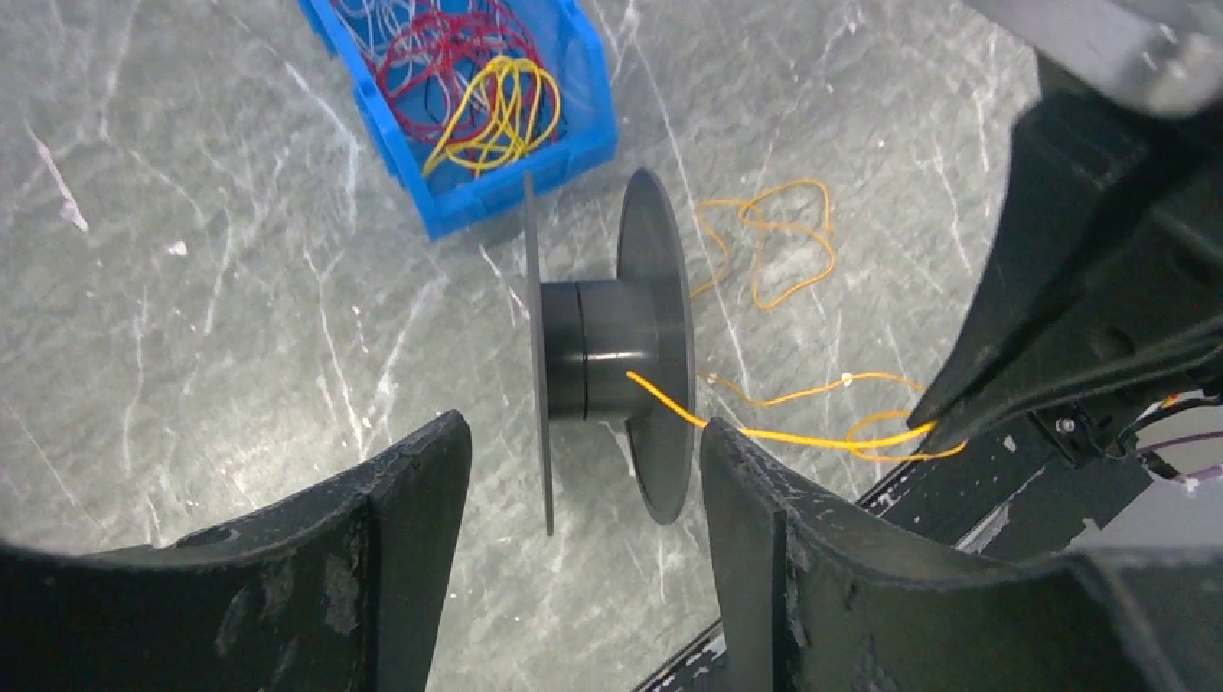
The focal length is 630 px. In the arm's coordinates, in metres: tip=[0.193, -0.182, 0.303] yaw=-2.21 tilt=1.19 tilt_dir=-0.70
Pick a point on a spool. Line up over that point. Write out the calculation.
Spool: pixel (609, 323)
Where the gripper would land: (544, 501)
Offset right in the picture ≈ 0.026 m
Offset up in the picture ≈ 0.083 m
Picture right, in the arm's axes = (cos(yaw), sin(yaw)) = (cos(-2.21), sin(-2.21)) = (-0.597, -0.803)
Picture up, in the arm's axes = (-sin(yaw), cos(yaw)) = (0.803, -0.597)
Move = offset right · picture right + offset up · picture up = 0.026 · (-0.597, -0.803) + 0.083 · (0.803, -0.597) = (0.051, -0.070) m
New position = tip + move = (0.193, -0.182) + (0.051, -0.070) = (0.244, -0.252) m
Length of the move = √(0.051² + (-0.070)²) = 0.087 m
Lined up before the move (within 0.02 m)? 0.087 ≥ 0.02, so no
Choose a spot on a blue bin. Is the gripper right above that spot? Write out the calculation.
Blue bin: pixel (456, 198)
Where the gripper would land: (544, 501)
Offset right in the picture ≈ -0.069 m
Offset up in the picture ≈ 0.194 m
Picture right, in the arm's axes = (cos(yaw), sin(yaw)) = (cos(-2.21), sin(-2.21)) = (-0.597, -0.803)
Picture up, in the arm's axes = (-sin(yaw), cos(yaw)) = (0.803, -0.597)
Move = offset right · picture right + offset up · picture up = -0.069 · (-0.597, -0.803) + 0.194 · (0.803, -0.597) = (0.197, -0.060) m
New position = tip + move = (0.193, -0.182) + (0.197, -0.060) = (0.390, -0.242) m
Length of the move = √(0.197² + (-0.060)²) = 0.206 m
Lined up (within 0.02 m)? 0.206 ≥ 0.02, so no
